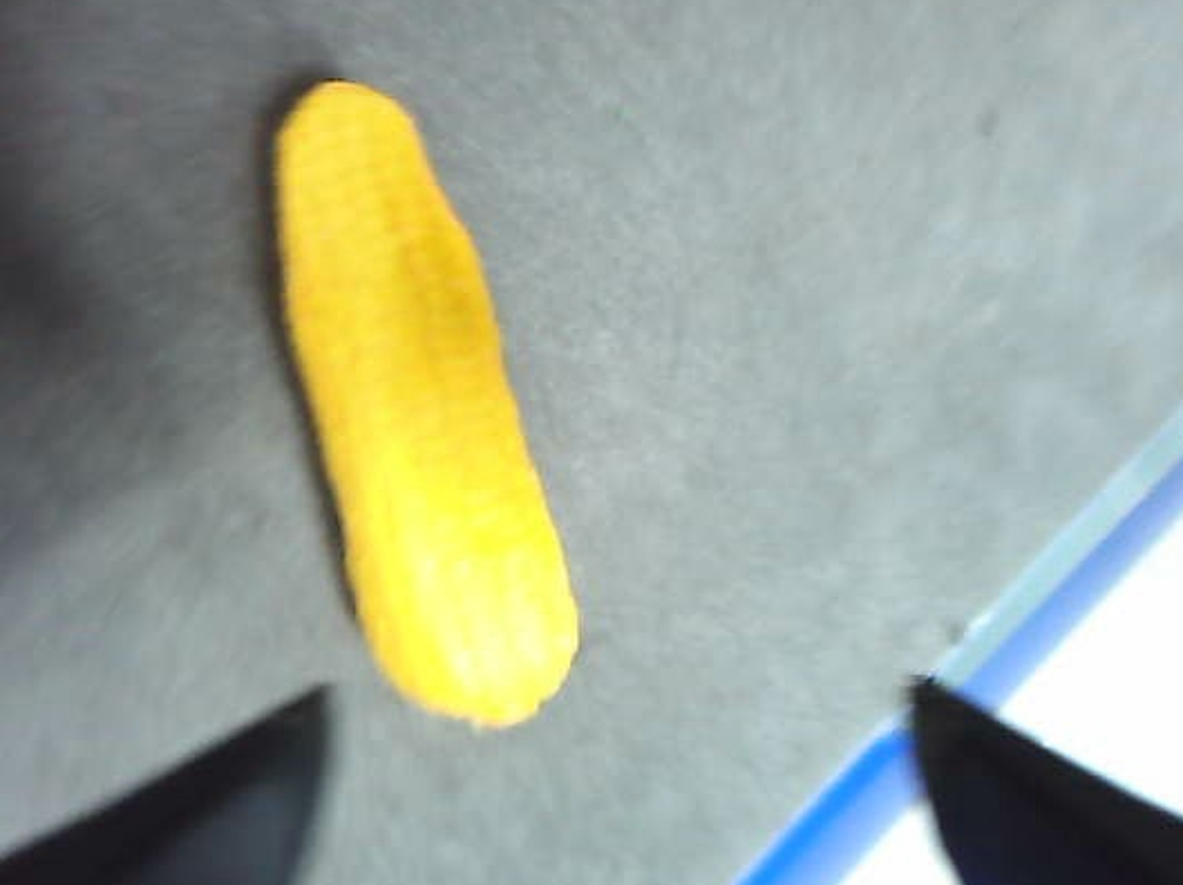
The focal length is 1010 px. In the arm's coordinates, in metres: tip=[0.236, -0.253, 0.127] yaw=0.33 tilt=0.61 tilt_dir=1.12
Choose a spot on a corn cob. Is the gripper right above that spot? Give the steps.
Corn cob: pixel (419, 410)
Going straight down, the gripper lands at: (446, 665)
Gap right in the picture: about -0.006 m
Gap up in the picture: about 0.051 m
Picture right, in the arm's axes = (cos(yaw), sin(yaw)) = (cos(0.33), sin(0.33)) = (0.946, 0.324)
Picture up, in the arm's axes = (-sin(yaw), cos(yaw)) = (-0.324, 0.946)
Move = gap right * picture right + gap up * picture up = -0.006 * (0.946, 0.324) + 0.051 * (-0.324, 0.946) = (-0.022, 0.046) m
New position = tip + move = (0.236, -0.253) + (-0.022, 0.046) = (0.214, -0.207) m
Length of the move = sqrt((-0.022)^2 + 0.046^2) = 0.051 m
Lined up (within 0.02 m)? 0.051 >= 0.02, so no
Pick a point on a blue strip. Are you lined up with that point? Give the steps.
Blue strip: pixel (1029, 644)
Going straight down, the gripper lands at: (446, 665)
Gap right in the picture: about 0.211 m
Gap up in the picture: about -0.007 m (as if seen from straight overhead; perspective puts the point's pixel above the landing spot)
Picture right, in the arm's axes = (cos(yaw), sin(yaw)) = (cos(0.33), sin(0.33)) = (0.946, 0.324)
Picture up, in the arm's axes = (-sin(yaw), cos(yaw)) = (-0.324, 0.946)
Move = gap right * picture right + gap up * picture up = 0.211 * (0.946, 0.324) + (-0.007) * (-0.324, 0.946) = (0.202, 0.062) m
New position = tip + move = (0.236, -0.253) + (0.202, 0.062) = (0.438, -0.191) m
Length of the move = sqrt(0.202^2 + 0.062^2) = 0.211 m
Lined up (within 0.02 m)? 0.211 >= 0.02, so no
